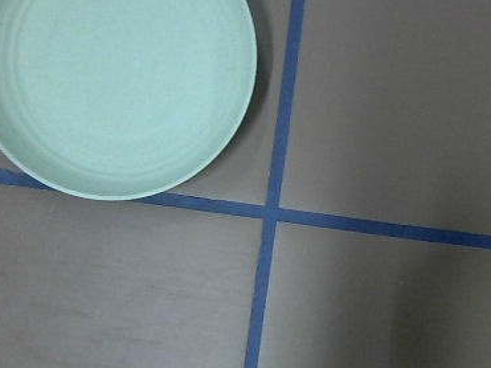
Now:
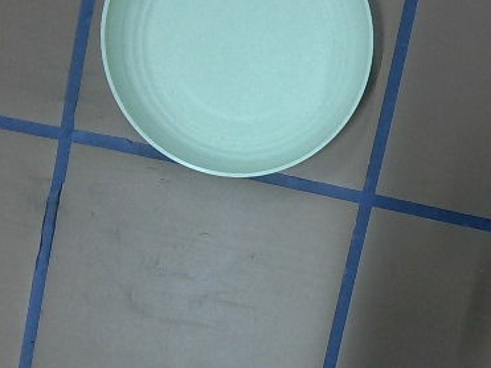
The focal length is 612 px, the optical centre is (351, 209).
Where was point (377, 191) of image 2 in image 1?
[281, 204]
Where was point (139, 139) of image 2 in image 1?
[16, 168]
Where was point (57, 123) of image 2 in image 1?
out of view
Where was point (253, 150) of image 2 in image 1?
[142, 171]
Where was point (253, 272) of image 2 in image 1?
[154, 303]
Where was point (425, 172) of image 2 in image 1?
[331, 180]
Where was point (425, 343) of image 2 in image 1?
[348, 366]
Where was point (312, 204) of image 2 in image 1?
[212, 224]
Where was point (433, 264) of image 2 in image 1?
[348, 278]
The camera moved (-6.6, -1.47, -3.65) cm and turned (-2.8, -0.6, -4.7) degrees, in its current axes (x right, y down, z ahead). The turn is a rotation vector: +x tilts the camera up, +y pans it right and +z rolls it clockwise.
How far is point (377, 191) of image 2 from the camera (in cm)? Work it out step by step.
Same point in image 1: (281, 204)
Lens distortion: small
Without the rotation = (281, 204) rotated by (2.8, 0.6, 4.7) degrees = (289, 169)
Disparity in x = 289 - 377 = -88 px
Pixels from centre = 289 - 351 = -62 px
Depth = (focal length × move right - pixels from centre × move ahead) / disparity = (612 × (-6.6) - (-62) × (-3.65)) / (-88) = (-4039.2 - 226.3) / (-88) = -4265.5 / (-88) = 48.5 cm
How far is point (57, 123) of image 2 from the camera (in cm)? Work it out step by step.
Same point in image 1: out of view, so can't triangulate
Depth ≈ 48.2 cm
